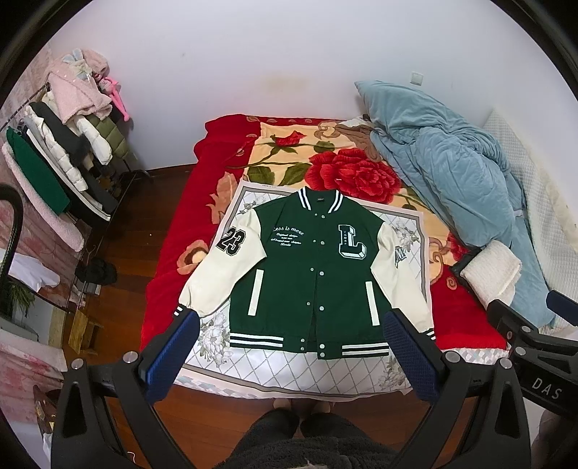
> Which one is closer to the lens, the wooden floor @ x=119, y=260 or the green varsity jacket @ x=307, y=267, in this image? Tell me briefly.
Closer: the green varsity jacket
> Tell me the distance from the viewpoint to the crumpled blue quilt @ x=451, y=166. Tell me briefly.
The depth is 72.4 cm.
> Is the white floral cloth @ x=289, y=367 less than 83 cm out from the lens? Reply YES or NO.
YES
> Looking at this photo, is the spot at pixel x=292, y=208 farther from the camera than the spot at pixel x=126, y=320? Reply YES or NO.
NO
